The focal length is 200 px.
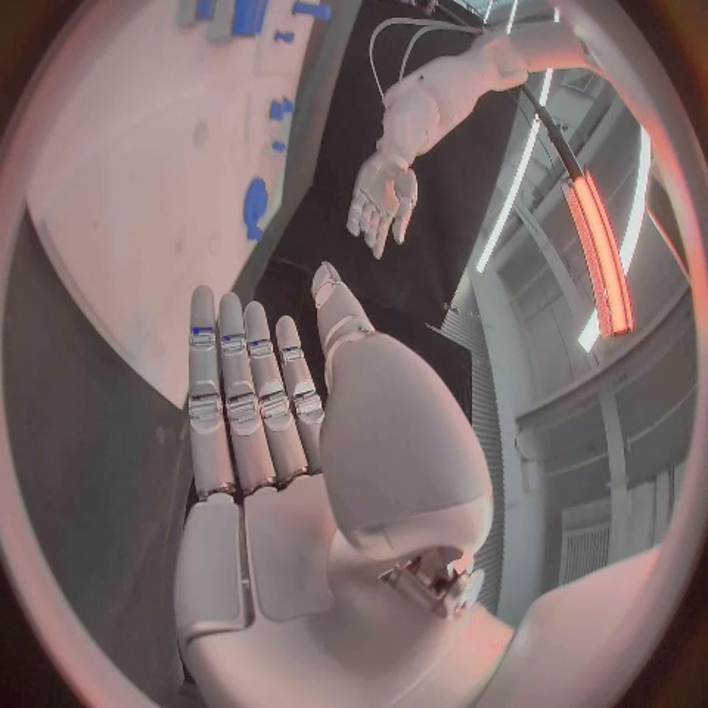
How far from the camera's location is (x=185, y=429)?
0.730 feet

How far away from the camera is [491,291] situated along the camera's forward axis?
1.830m

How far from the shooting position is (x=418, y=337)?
3.722 feet

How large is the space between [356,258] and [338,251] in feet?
0.337

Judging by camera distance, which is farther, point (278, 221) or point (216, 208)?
point (278, 221)

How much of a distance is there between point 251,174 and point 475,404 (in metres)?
1.496

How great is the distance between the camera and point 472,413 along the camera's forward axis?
1161 mm

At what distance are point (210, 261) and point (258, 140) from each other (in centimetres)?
14.6

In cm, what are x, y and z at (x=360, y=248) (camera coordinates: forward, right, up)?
(101.9, 7.3, 45.5)

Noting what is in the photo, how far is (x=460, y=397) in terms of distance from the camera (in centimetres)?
110.2

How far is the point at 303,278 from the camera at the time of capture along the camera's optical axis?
3.350ft

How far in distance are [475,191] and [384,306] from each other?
28.35 inches

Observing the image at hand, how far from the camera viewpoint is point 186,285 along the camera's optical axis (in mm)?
162

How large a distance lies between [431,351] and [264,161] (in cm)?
112.1

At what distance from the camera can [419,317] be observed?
1271 millimetres

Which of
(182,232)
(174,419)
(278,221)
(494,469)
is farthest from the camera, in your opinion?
(494,469)

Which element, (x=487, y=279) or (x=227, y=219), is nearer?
(x=227, y=219)

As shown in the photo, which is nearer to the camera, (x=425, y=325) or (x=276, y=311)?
(x=276, y=311)

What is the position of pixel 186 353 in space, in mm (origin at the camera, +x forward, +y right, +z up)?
(194, -192, 1)

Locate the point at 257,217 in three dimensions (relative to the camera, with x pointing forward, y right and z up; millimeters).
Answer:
(264, -139, 169)

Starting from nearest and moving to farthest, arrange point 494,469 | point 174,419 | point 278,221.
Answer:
1. point 174,419
2. point 278,221
3. point 494,469

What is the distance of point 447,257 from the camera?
1.011m

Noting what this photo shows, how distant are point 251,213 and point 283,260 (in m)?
0.834
